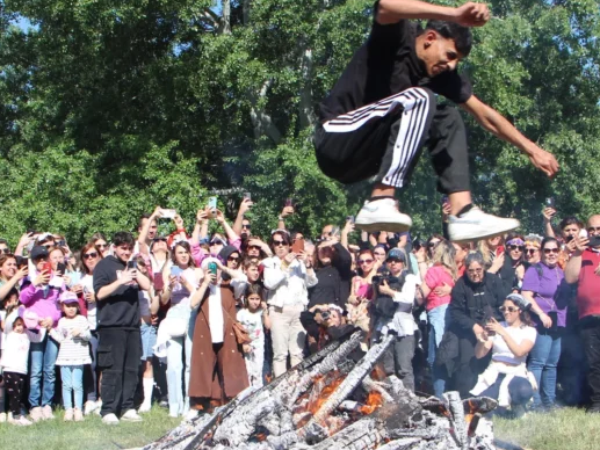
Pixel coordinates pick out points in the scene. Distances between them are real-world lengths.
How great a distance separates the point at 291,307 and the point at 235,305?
0.68 metres

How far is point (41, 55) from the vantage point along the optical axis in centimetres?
2235

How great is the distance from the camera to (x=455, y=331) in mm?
9616

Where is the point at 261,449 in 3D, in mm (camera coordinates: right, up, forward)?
(-238, -1399, 5414)

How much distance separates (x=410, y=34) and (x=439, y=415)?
351 centimetres

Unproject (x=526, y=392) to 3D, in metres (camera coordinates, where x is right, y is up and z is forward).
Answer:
(2.46, -1.82, 9.47)

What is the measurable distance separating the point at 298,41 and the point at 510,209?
6029 millimetres

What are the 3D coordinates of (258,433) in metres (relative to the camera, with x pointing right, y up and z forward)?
(-0.29, -1.44, 6.01)

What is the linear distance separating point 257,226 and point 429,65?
15.7 metres

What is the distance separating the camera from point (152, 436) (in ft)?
27.9

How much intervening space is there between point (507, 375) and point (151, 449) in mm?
4445

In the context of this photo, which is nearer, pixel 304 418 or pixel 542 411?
pixel 304 418

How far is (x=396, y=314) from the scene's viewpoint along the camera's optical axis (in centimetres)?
959

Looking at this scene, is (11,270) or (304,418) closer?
(304,418)

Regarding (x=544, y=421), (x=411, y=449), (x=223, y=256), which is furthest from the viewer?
(x=223, y=256)

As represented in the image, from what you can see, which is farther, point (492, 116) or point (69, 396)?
point (69, 396)

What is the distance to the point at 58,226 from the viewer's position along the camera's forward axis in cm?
2000

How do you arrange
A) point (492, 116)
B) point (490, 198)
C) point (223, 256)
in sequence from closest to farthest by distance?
point (492, 116), point (223, 256), point (490, 198)

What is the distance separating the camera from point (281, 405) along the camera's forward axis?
239 inches

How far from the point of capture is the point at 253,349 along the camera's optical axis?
10132mm

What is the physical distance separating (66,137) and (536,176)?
37.1 feet

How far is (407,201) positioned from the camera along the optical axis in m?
17.9

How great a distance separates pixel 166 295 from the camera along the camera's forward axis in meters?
10.2
